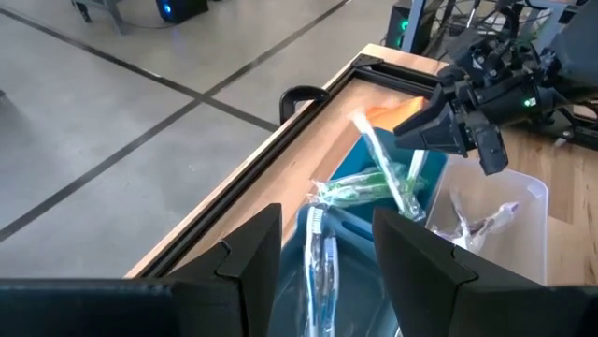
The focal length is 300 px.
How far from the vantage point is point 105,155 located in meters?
1.75

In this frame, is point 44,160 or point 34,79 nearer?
point 44,160

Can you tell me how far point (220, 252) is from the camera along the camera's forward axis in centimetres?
7.1

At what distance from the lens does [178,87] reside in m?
2.28

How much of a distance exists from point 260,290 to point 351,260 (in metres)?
0.33

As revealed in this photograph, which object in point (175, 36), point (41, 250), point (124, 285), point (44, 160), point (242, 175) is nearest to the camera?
point (124, 285)

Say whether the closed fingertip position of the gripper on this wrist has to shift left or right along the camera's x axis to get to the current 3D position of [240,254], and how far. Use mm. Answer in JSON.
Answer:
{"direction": "left", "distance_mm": 24}

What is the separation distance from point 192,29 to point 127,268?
253.1 centimetres

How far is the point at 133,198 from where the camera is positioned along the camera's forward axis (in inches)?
60.51

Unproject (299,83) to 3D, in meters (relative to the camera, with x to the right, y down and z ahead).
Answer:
(-0.010, -0.664, 2.311)

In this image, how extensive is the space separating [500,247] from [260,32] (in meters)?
3.04

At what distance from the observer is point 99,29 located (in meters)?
2.97

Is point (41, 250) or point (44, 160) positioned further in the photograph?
point (44, 160)

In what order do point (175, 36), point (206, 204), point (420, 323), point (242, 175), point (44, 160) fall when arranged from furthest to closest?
point (175, 36) > point (44, 160) > point (242, 175) > point (206, 204) > point (420, 323)

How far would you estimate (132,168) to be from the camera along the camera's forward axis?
5.536 ft

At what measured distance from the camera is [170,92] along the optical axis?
7.306 feet

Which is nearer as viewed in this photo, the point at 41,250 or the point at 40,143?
the point at 41,250

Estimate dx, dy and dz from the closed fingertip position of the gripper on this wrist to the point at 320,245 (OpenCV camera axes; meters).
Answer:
(0.012, 0.067, 0.238)

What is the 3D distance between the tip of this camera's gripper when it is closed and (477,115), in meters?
0.24

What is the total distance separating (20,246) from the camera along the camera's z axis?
4.389 ft

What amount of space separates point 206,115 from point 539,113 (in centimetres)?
196.2

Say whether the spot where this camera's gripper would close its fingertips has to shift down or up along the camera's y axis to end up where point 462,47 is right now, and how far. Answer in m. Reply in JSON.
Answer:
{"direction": "up", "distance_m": 0.141}

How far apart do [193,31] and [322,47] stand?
51.62 inches

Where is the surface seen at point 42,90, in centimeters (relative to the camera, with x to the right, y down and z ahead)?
(-191.2, -59.5, 221.3)

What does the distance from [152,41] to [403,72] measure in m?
2.83

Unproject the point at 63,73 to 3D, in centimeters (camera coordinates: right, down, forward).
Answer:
(-189.9, -77.7, 238.7)

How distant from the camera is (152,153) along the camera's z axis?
1.77 m
